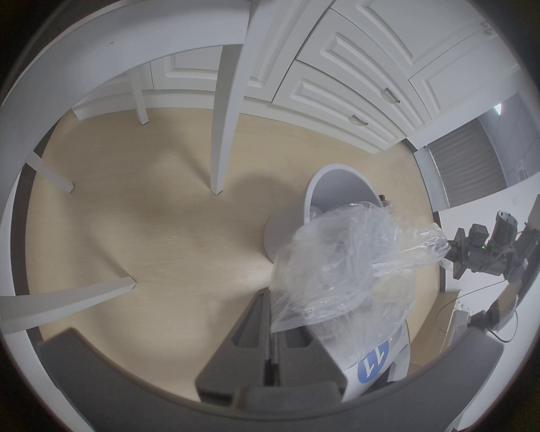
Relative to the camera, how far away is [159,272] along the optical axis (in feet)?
0.944

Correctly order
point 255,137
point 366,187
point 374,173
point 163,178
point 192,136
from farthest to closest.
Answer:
point 374,173 > point 255,137 > point 192,136 > point 163,178 > point 366,187

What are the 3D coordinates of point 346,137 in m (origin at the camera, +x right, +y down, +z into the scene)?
(0.401, -0.414, 0.657)

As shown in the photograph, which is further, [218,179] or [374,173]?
[374,173]

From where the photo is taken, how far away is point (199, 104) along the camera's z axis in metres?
0.404

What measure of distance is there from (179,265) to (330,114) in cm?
74.4

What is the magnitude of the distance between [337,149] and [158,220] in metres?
0.786

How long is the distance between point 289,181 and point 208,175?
0.860 feet

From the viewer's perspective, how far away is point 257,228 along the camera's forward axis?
1.337 feet

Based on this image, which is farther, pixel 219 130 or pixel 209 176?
pixel 209 176

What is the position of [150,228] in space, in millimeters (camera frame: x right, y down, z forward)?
(-298, 30, 301)

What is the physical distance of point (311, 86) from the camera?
1.237ft

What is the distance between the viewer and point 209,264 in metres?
0.339

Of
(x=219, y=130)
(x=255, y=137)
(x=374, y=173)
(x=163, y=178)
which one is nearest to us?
(x=219, y=130)

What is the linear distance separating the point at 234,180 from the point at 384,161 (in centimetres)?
114.1

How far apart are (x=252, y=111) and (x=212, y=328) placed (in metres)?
0.715

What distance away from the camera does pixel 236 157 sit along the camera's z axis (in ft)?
1.429

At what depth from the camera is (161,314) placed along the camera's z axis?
26.3 centimetres

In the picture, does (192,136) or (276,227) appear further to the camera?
(192,136)

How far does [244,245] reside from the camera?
383 millimetres

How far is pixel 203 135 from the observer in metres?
0.411

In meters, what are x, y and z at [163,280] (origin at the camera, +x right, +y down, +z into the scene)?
(-0.257, 0.155, 0.287)

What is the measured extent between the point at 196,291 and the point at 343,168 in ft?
1.379
